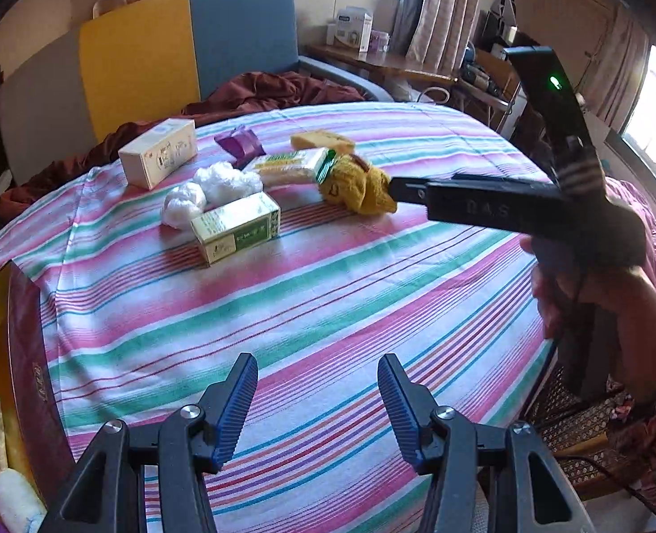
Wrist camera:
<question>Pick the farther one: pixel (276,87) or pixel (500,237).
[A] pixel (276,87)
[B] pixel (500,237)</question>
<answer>[A]</answer>
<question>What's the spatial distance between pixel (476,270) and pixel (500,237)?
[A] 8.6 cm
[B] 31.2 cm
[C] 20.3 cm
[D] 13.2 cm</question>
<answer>[A]</answer>
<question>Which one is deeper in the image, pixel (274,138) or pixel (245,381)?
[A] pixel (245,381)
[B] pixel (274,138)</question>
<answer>[B]</answer>
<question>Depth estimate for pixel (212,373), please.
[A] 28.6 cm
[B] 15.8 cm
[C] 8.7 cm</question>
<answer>[B]</answer>
